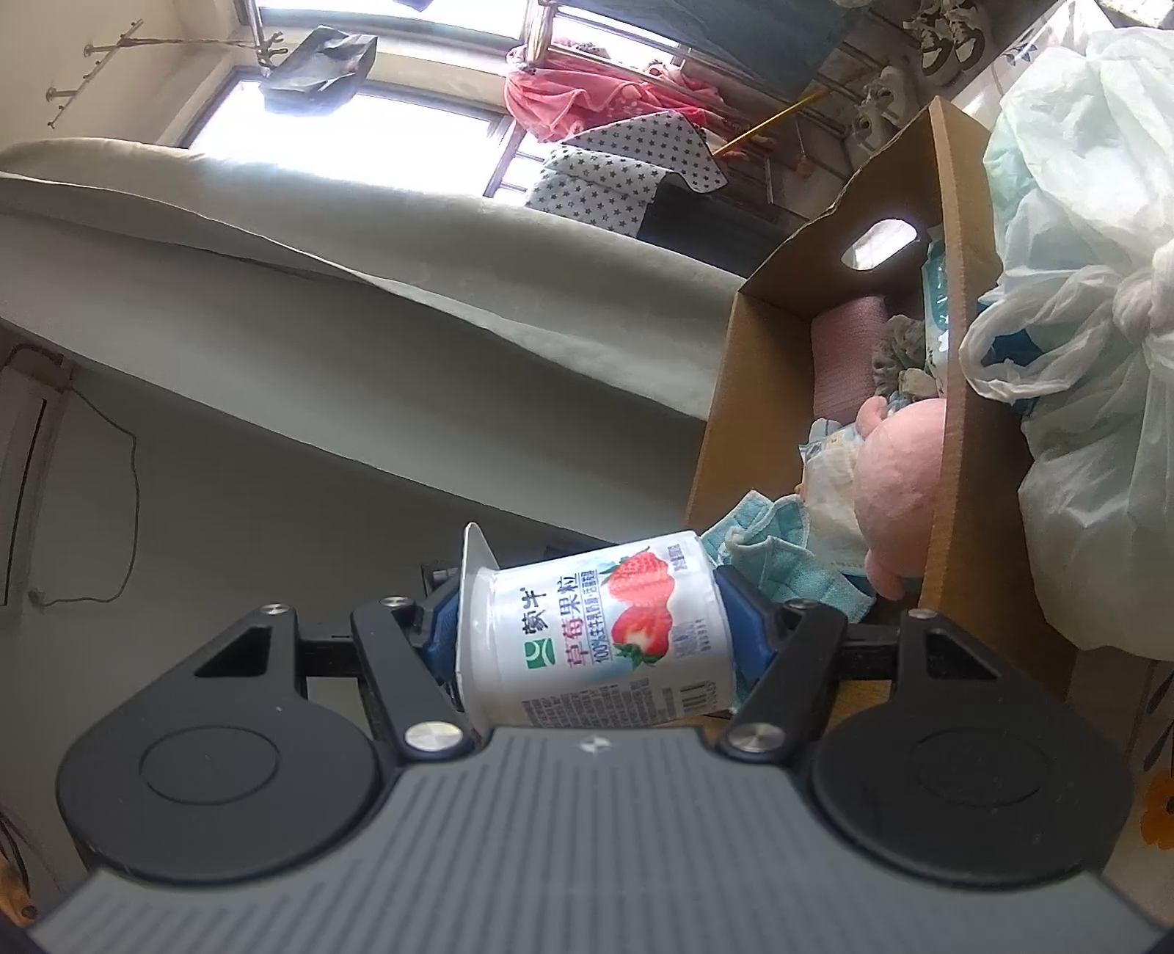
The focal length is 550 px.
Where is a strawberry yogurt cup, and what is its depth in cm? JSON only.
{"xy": [602, 645], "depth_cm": 10.7}
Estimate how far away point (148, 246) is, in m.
0.889
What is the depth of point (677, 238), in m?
1.174
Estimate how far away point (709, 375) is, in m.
0.959
